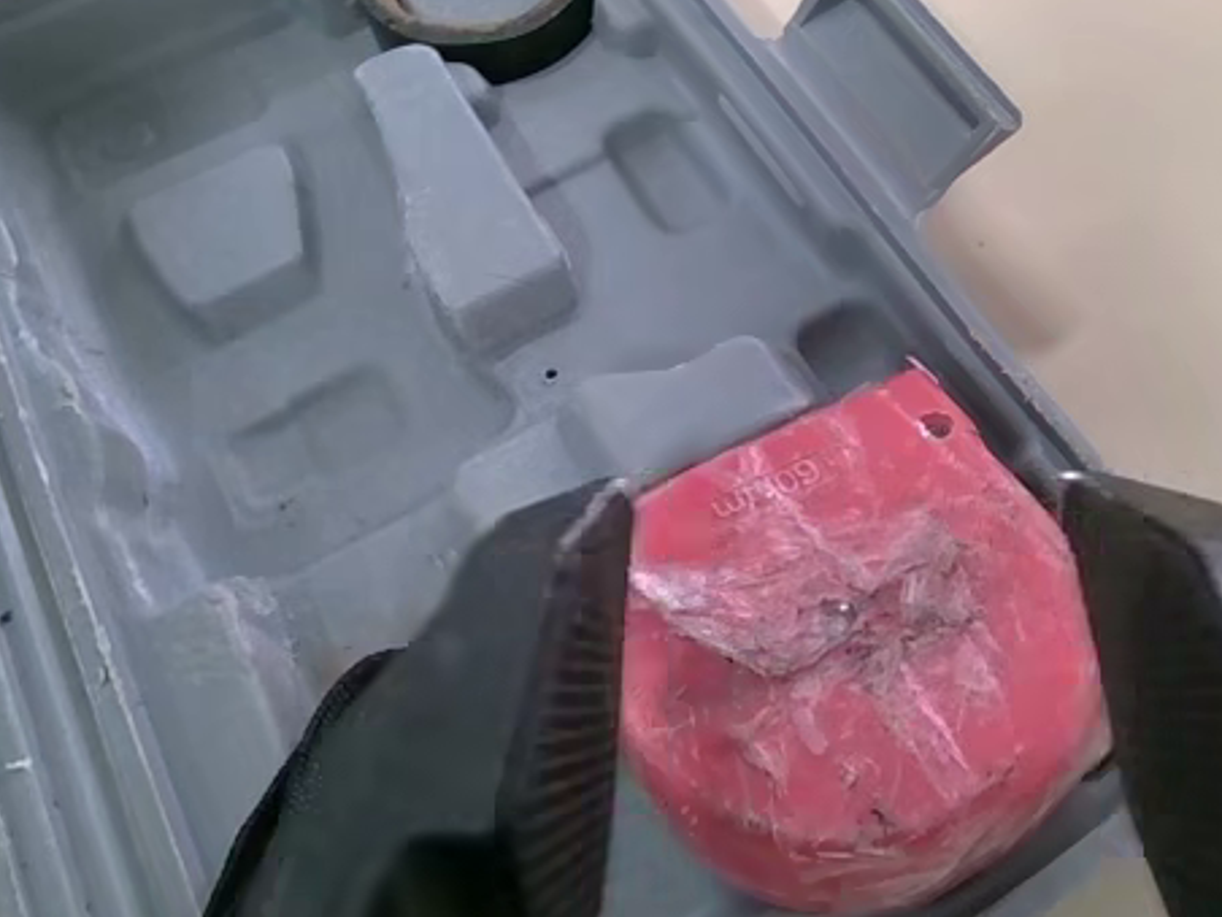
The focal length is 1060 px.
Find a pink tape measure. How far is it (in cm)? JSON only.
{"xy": [850, 710], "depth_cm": 11.5}
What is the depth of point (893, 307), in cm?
15.1
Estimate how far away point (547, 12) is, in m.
0.177
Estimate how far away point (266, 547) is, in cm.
14.6
